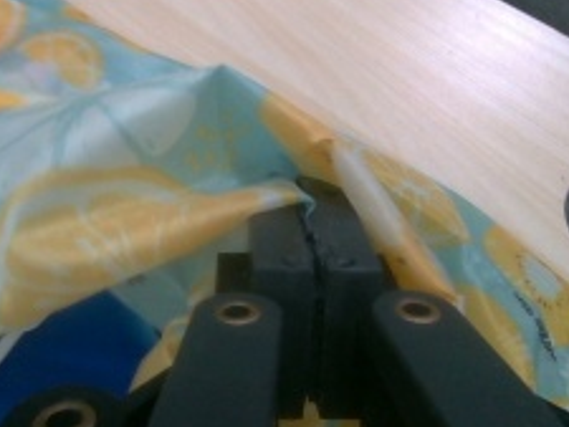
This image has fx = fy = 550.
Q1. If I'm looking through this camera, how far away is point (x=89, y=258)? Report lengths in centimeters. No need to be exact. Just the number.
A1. 12

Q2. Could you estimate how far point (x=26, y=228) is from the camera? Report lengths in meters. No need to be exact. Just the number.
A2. 0.12

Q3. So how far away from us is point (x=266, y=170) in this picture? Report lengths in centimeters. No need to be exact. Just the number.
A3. 14

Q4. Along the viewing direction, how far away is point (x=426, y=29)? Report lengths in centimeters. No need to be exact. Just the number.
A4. 28

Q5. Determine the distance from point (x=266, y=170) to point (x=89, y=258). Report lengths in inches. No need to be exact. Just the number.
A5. 2

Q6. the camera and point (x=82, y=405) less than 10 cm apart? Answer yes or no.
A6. Yes.

